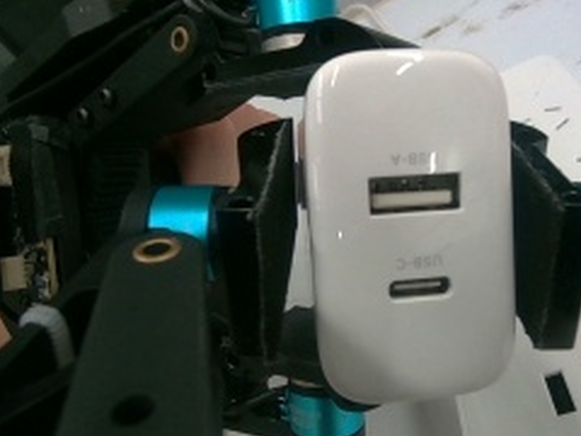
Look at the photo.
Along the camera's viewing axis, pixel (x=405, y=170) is 0.077 m out.
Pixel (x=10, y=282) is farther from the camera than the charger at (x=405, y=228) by 0.064 m.
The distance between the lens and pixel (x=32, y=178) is 0.134 m.
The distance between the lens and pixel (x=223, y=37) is 0.107 m.
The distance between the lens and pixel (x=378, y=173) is 0.077 m.
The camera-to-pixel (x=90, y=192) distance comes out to 0.139 m.
